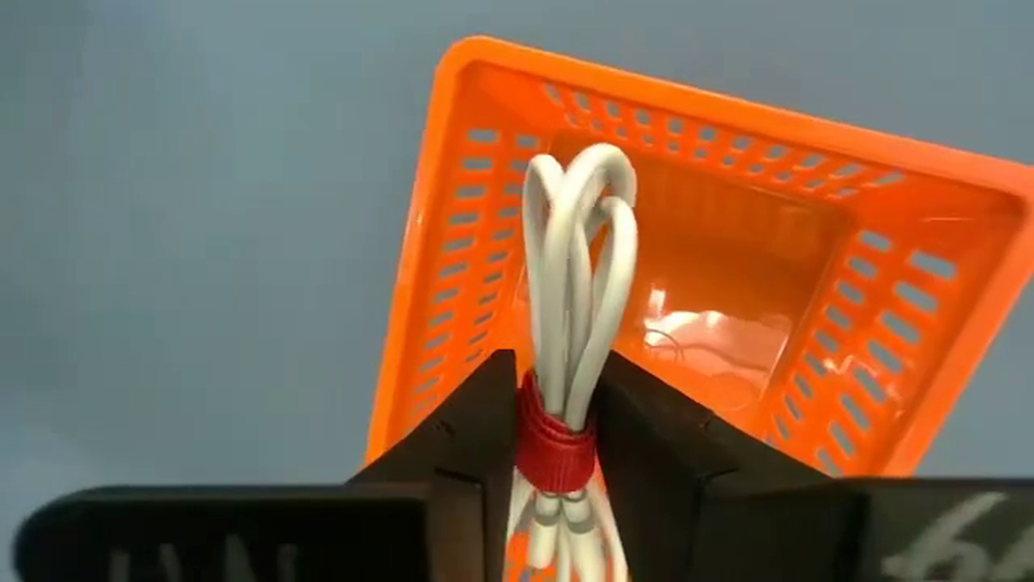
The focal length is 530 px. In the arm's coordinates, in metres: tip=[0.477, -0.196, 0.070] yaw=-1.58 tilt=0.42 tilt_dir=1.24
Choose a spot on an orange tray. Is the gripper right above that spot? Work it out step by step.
Orange tray: at (837, 235)
Spot straight below the gripper: (564, 378)
Error right in the image ≈ 0.056 m
Error up in the image ≈ 0.026 m
Image right, in the arm's axes = (cos(yaw), sin(yaw)) = (cos(-1.58), sin(-1.58)) = (-0.009, -1.000)
Image up, in the arm's axes = (-sin(yaw), cos(yaw)) = (1.000, -0.009)
Move = error right · image right + error up · image up = 0.056 · (-0.009, -1.000) + 0.026 · (1.000, -0.009) = (0.025, -0.056) m
New position = tip + move = (0.477, -0.196) + (0.025, -0.056) = (0.502, -0.252) m
Length of the move = √(0.025² + (-0.056)²) = 0.061 m
Lined up (within 0.02 m)? 0.061 ≥ 0.02, so no
